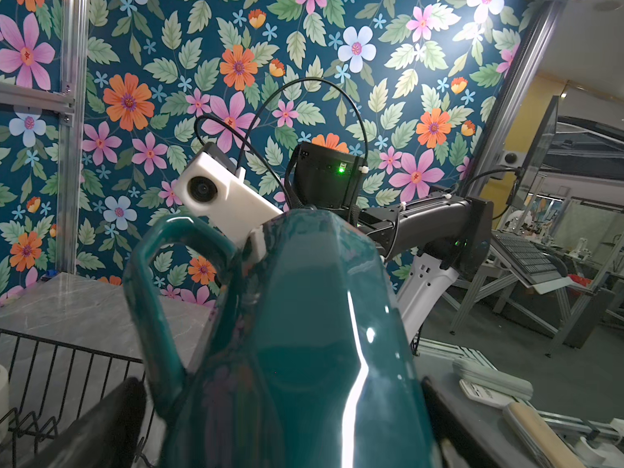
camera range to the wallpaper at [487, 12]	685 millimetres
depth reading for the spot at [27, 50]	473 millimetres
Euclidean distance the spot at [204, 39] to the wallpaper at [487, 12]	660 millimetres
the spot at [227, 40] depth	625 millimetres
closest to lens, the spot at [506, 83] or the spot at [149, 45]	The spot at [149, 45]
camera depth of the spot at [545, 6]	684 millimetres
